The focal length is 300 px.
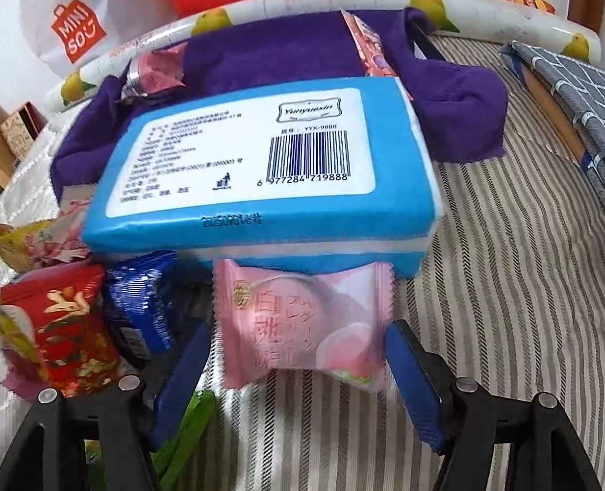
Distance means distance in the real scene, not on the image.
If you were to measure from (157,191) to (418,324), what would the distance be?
0.127 meters

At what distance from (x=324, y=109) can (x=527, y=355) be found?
0.486ft

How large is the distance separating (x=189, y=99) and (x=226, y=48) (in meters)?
0.093

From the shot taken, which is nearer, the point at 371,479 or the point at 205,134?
the point at 371,479

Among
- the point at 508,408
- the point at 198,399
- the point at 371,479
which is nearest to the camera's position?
the point at 508,408

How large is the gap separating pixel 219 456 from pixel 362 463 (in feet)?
0.205

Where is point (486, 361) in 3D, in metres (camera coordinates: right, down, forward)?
(0.084, 0.053, 0.112)

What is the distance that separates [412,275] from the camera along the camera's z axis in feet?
0.434

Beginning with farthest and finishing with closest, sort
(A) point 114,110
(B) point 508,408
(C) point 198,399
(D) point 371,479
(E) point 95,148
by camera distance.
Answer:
(A) point 114,110
(E) point 95,148
(C) point 198,399
(D) point 371,479
(B) point 508,408

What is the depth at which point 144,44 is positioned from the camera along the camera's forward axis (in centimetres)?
28.1

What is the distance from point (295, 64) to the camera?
0.256 metres

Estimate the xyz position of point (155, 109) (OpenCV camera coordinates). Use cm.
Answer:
(-14.8, -13.7, 25.6)

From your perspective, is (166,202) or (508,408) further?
(166,202)

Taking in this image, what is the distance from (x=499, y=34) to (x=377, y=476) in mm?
439

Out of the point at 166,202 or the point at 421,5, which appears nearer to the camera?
the point at 166,202

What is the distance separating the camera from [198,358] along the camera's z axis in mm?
95

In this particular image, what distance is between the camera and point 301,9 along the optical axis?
0.257 meters

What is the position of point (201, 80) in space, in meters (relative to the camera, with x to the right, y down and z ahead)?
(-0.105, -0.174, 0.271)

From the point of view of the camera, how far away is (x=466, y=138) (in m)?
0.156

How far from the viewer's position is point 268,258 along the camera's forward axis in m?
0.120

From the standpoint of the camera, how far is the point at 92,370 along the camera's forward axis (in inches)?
3.99

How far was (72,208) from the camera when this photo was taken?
141 mm

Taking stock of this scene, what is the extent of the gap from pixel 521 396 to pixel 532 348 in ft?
0.079
